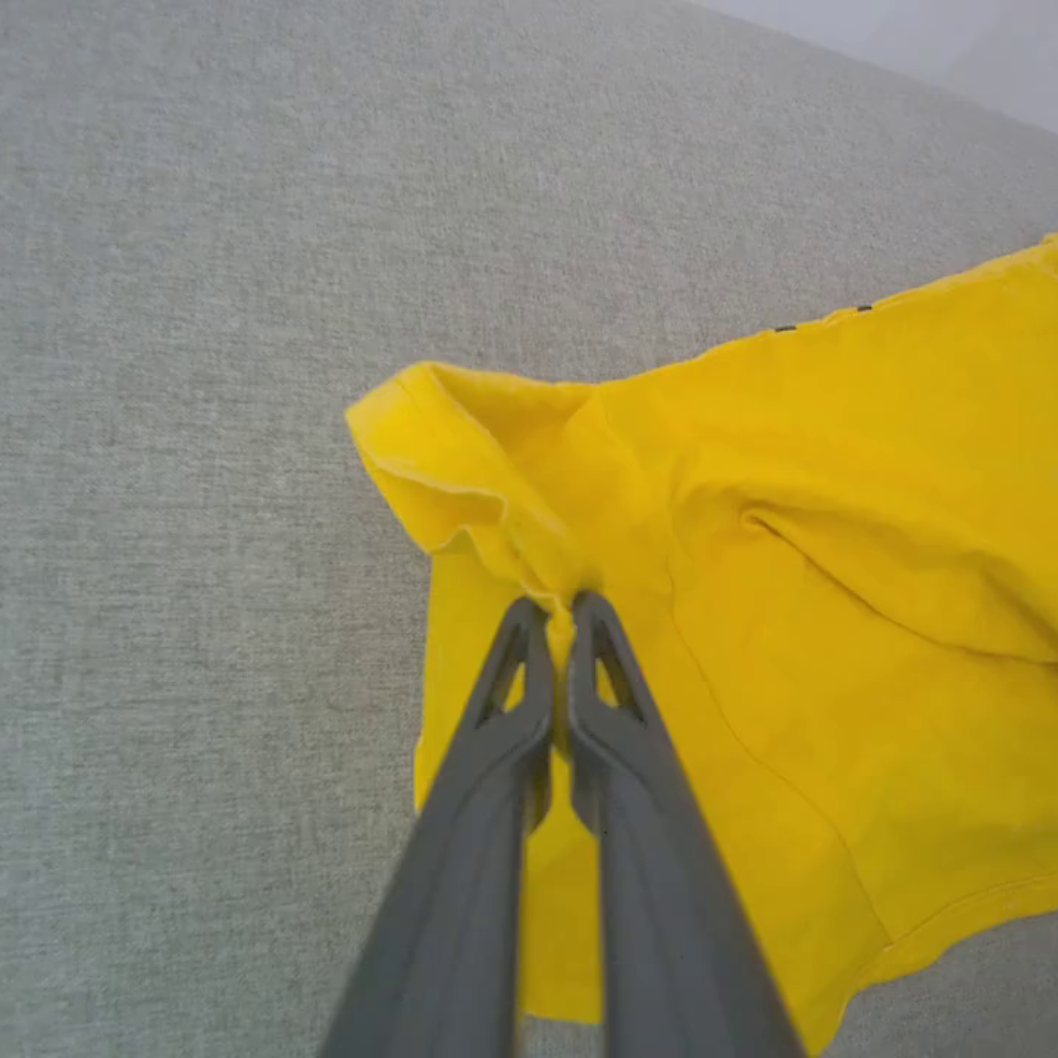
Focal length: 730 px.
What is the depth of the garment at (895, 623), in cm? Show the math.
True size: about 19.4 cm
Opposite edges: (828, 317), (964, 937)
Apparent size = sqrt((964 - 828)^2 + (937 - 317)^2) = 635 px
Depth = focal length * true size / apparent size = 730 * 19.4 / 635 = 22.3 cm
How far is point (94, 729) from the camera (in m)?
0.146
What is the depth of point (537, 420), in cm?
18.2
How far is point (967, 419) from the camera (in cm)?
25.1
